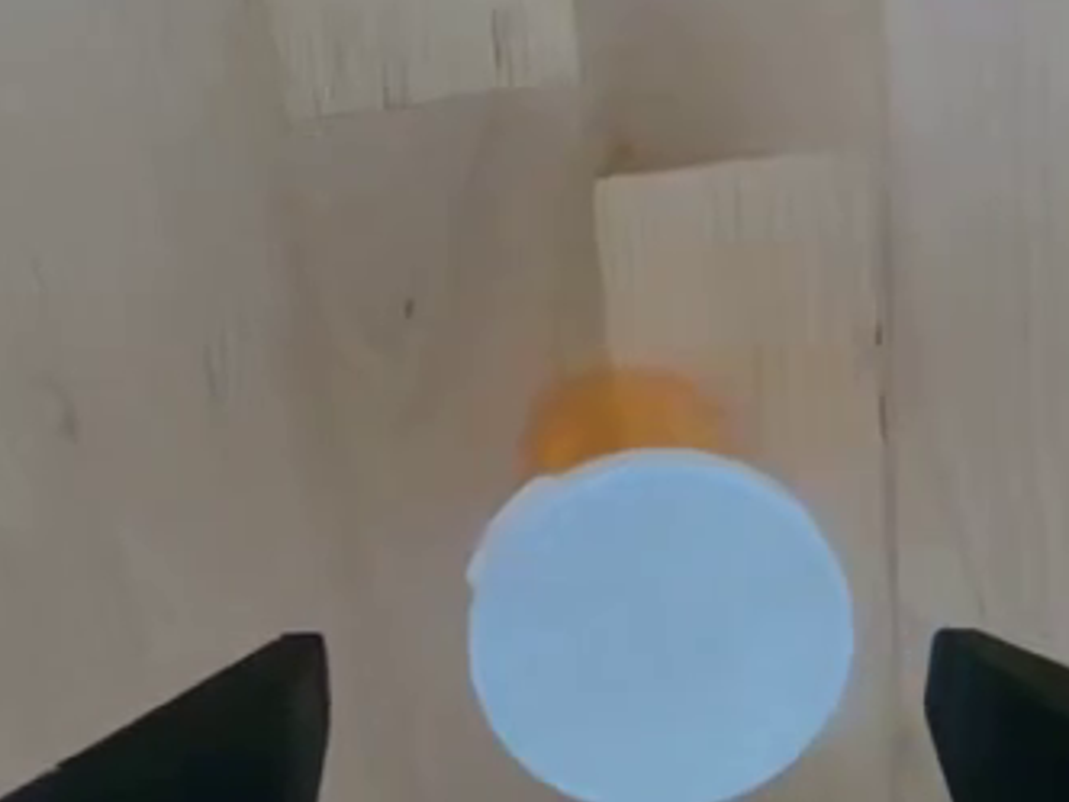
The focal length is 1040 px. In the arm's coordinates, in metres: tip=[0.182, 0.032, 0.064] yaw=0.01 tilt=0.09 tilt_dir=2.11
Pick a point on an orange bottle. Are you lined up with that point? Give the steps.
Orange bottle: pixel (658, 629)
Where the gripper would land: (631, 642)
Error right in the image ≈ 0.003 m
Error up in the image ≈ 0.001 m
Image right, in the arm's axes = (cos(yaw), sin(yaw)) = (cos(0.01), sin(0.01)) = (1.000, 0.010)
Image up, in the arm's axes = (-sin(yaw), cos(yaw)) = (-0.010, 1.000)
Move = error right · image right + error up · image up = 0.003 · (1.000, 0.010) + 0.001 · (-0.010, 1.000) = (0.003, 0.001) m
New position = tip + move = (0.182, 0.032) + (0.003, 0.001) = (0.185, 0.033) m
Distance to move = √(0.003² + 0.001²) = 0.003 m
Lined up (within 0.02 m)? 0.003 < 0.02, so yes
